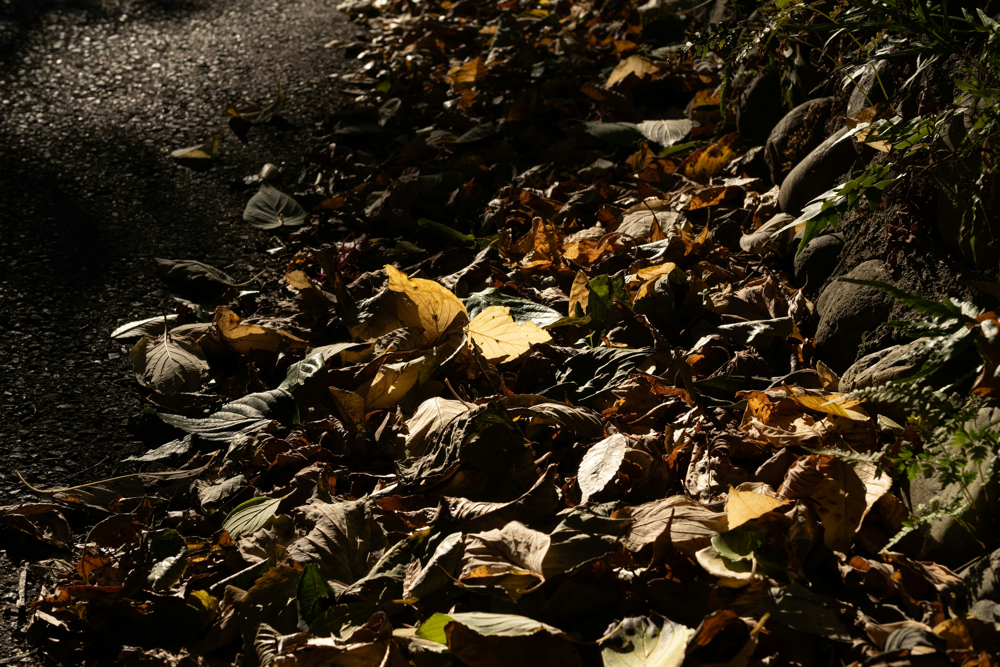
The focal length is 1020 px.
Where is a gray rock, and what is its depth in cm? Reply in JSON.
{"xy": [850, 314], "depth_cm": 99.9}
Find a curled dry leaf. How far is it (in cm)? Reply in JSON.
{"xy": [252, 334], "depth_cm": 119.7}
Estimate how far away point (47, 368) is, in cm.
123.1
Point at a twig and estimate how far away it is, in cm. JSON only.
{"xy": [136, 474], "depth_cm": 104.7}
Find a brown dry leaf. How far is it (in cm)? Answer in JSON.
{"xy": [674, 520], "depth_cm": 83.9}
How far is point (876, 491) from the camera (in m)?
0.828
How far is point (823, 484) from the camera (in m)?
0.842
